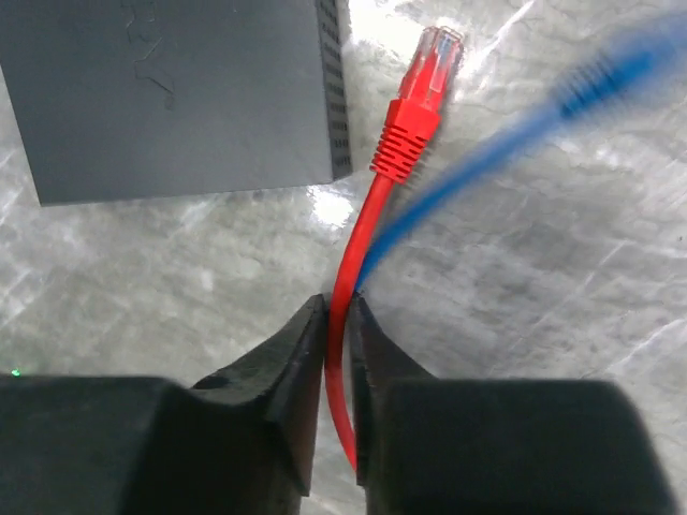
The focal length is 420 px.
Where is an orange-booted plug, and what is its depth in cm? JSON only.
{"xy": [413, 117], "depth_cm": 11.9}
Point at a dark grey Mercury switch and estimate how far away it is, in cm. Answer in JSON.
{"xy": [142, 97], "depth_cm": 12.0}
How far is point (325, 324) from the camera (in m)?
0.15
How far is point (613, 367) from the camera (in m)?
0.14
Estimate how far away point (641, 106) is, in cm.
11.9
